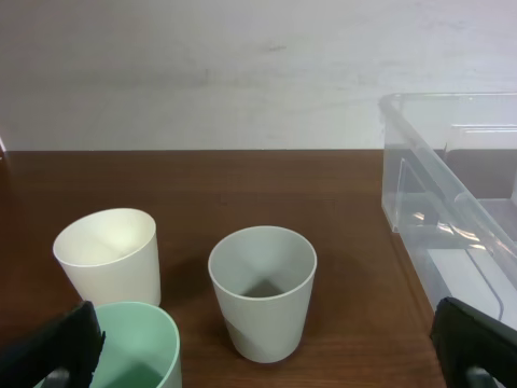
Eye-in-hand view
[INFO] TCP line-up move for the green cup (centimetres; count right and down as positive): -9, +13
